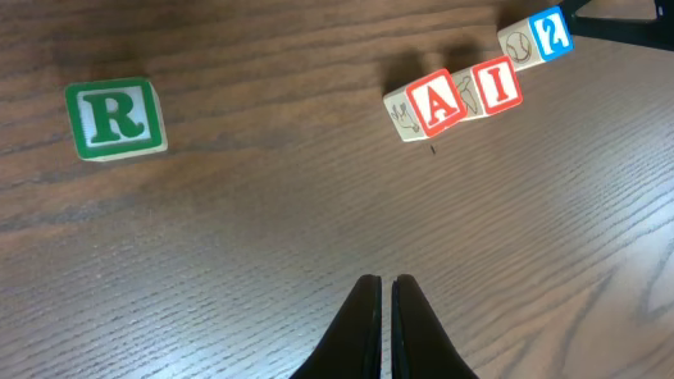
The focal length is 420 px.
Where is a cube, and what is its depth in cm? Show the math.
Position in the image: (114, 109)
Opposite edges: (109, 81), (122, 157)
Size in pixels = √((122 − 109)² + (157 − 81)²) = 77 px
Actual size ≈ 3.1 cm
Distance = focal length × actual size ÷ size in pixels = 420 × 3.1 ÷ 77 = 16.9 cm
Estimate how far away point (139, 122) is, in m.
0.168
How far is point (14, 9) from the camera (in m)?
0.178
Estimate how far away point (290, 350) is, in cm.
21.7
